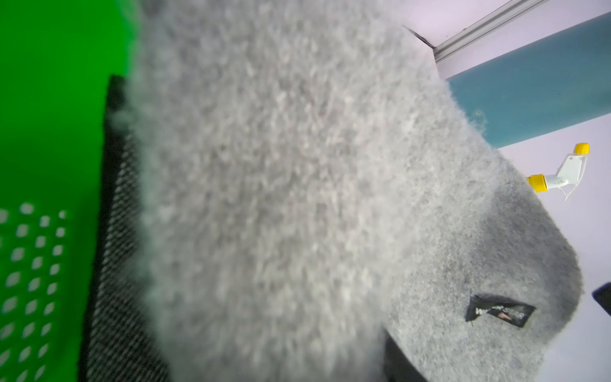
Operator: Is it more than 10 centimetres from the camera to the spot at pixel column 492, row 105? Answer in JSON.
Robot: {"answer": true}
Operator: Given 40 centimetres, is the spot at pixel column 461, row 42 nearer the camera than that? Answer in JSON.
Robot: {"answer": false}
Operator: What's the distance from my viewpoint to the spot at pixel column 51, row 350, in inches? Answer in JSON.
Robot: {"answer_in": 3.9}
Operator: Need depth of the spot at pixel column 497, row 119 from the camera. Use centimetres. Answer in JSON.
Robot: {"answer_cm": 20.6}
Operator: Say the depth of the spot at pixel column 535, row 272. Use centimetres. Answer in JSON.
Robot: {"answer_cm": 15.3}
